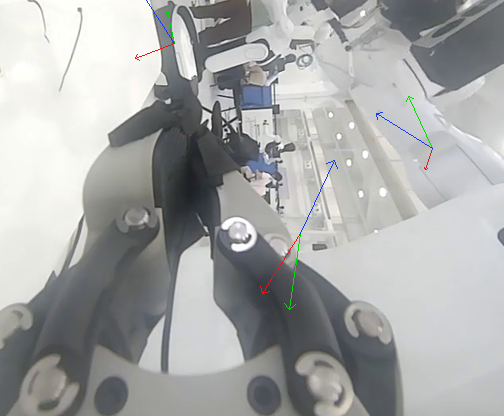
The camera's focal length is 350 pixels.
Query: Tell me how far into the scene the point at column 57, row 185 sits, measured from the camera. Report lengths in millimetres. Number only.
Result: 378
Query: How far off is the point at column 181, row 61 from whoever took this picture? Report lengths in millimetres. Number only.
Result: 2266
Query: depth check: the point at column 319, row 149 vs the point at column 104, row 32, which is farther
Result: point at column 319, row 149
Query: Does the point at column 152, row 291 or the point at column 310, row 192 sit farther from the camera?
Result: point at column 310, row 192
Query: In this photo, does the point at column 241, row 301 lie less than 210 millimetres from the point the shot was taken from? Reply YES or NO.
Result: YES.
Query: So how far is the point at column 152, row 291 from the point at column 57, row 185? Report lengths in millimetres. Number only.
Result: 348
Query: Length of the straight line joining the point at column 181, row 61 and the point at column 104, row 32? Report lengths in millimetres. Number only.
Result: 1954
